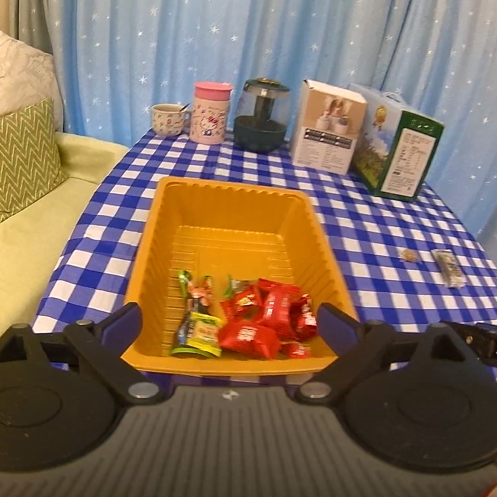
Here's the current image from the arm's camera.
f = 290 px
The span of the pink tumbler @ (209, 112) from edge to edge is 3.4 inches.
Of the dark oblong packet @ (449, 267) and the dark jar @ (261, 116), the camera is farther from the dark jar.
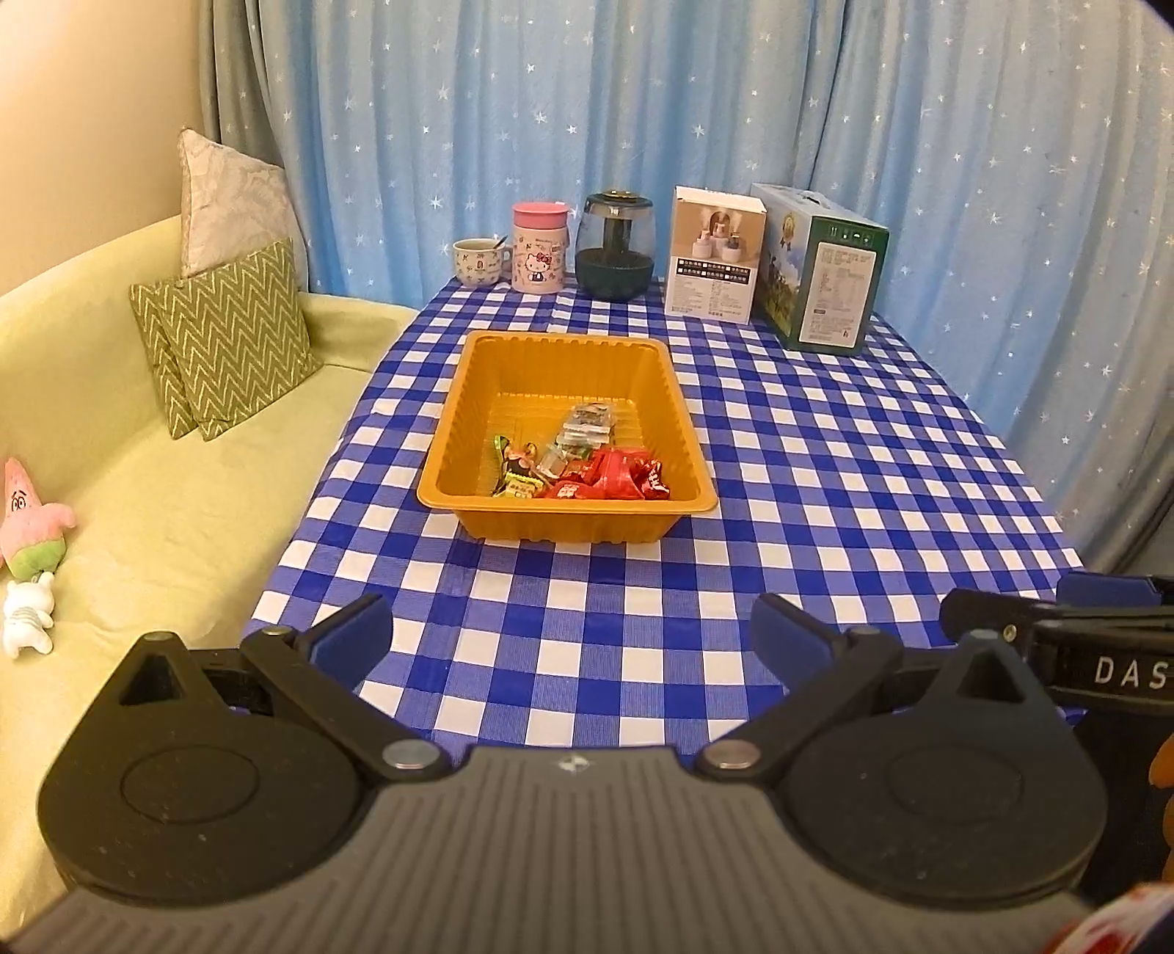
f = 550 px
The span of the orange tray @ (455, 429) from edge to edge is 8.5 inches.
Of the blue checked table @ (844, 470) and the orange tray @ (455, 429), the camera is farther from the blue checked table.
